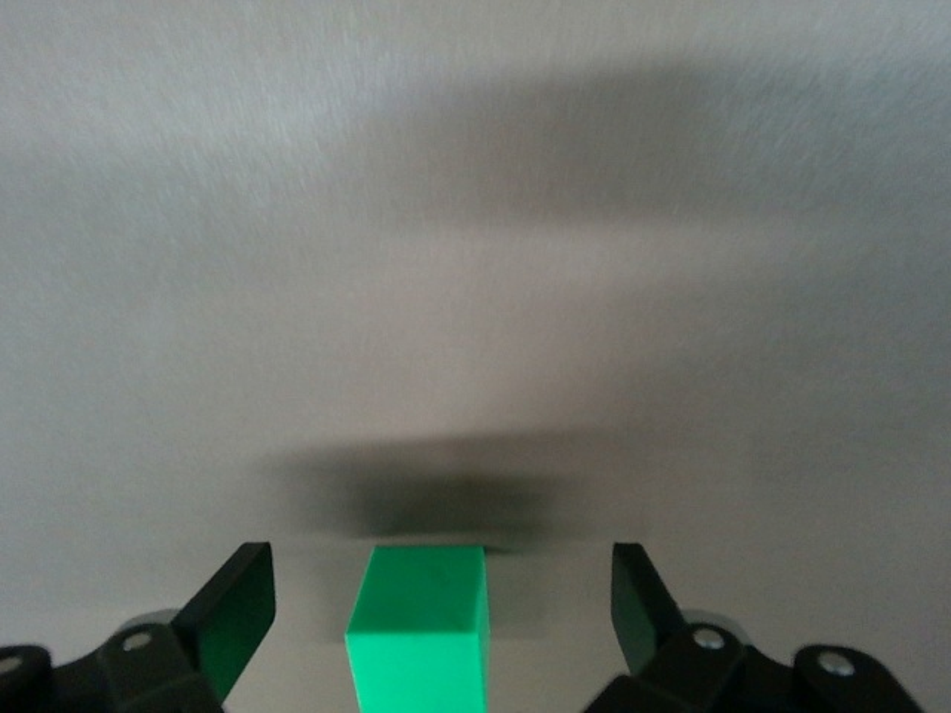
fingertip distance (the green cube at (418, 632)) ... 27 millimeters
